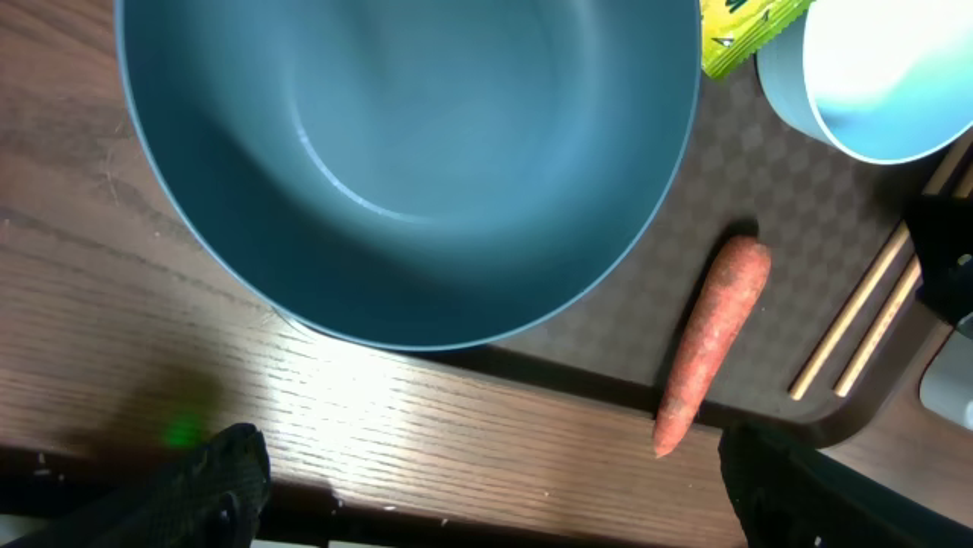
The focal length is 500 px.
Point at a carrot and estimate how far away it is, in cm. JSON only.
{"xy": [738, 274], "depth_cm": 26.0}
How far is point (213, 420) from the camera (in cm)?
25.7
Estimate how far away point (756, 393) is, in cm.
32.5
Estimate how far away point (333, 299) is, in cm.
19.8
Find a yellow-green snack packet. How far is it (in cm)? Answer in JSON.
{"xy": [745, 23], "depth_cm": 20.3}
